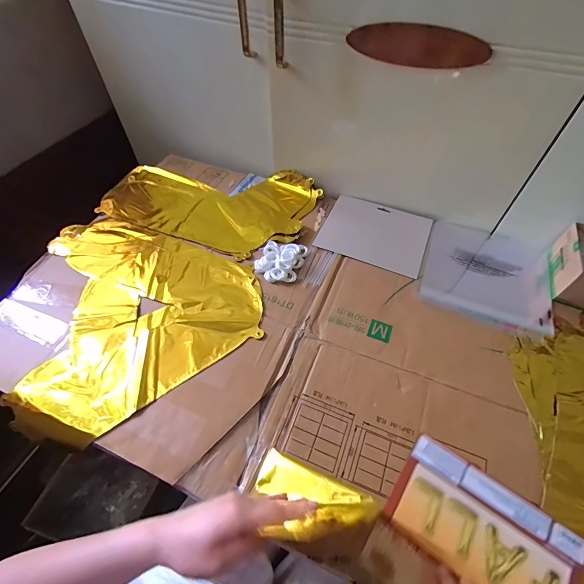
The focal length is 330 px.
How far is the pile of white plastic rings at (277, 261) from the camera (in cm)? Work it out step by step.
Edge pixels: (254, 261), (304, 261)
True size ~ 8.7 cm
Size in the image = 304 - 254 = 50 px
Depth = focal length * true size / size in the image = 330 * 8.7 / 50 = 57.4 cm
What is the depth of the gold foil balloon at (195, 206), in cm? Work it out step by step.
Edge pixels: (96, 209), (304, 216)
True size ~ 42.1 cm
Size in the image = sqrt((304 - 96)**2 + (216 - 209)**2) = 208 px
Depth = focal length * true size / size in the image = 330 * 42.1 / 208 = 66.8 cm
